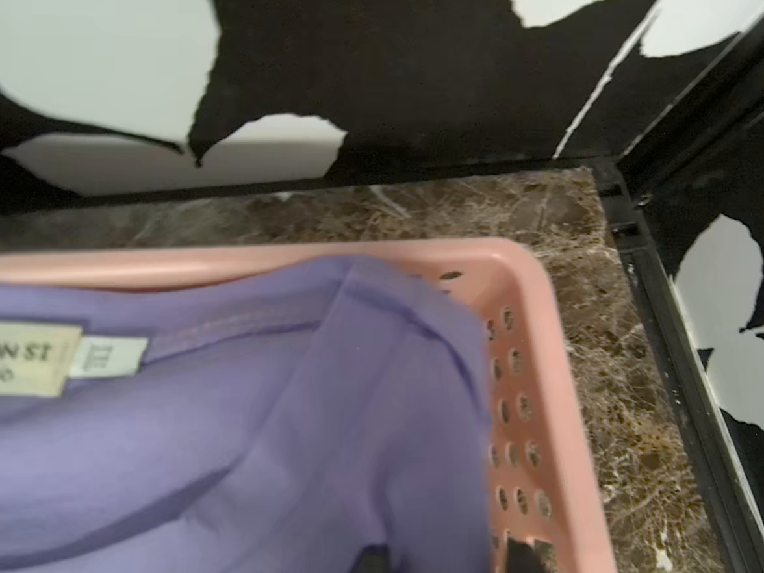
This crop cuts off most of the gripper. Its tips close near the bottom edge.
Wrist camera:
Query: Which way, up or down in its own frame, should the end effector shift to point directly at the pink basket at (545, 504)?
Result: Down
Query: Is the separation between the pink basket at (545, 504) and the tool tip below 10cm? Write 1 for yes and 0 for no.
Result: 1
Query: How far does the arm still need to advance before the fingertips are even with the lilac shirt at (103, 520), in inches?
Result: Around 0.7in
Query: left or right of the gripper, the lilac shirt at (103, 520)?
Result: Left
